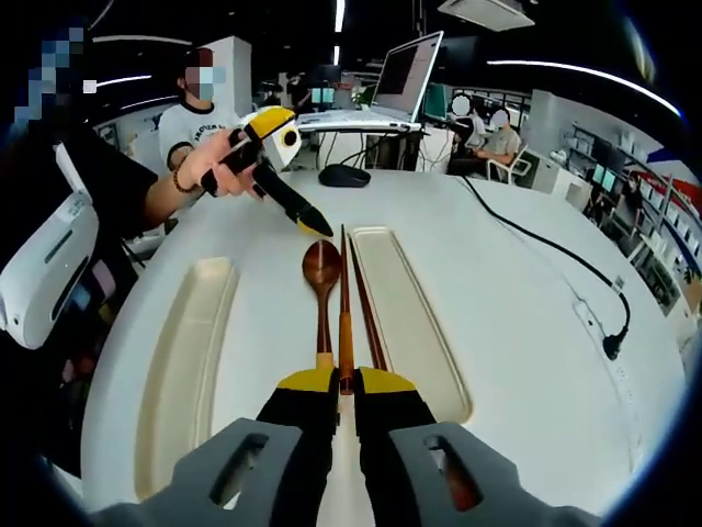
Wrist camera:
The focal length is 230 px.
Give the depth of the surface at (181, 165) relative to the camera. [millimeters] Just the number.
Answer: 253
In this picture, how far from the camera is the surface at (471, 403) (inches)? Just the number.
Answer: 5.0
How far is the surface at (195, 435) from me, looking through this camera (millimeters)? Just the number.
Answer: 102
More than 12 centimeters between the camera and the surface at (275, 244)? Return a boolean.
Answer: true
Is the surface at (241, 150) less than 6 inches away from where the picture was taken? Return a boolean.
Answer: false
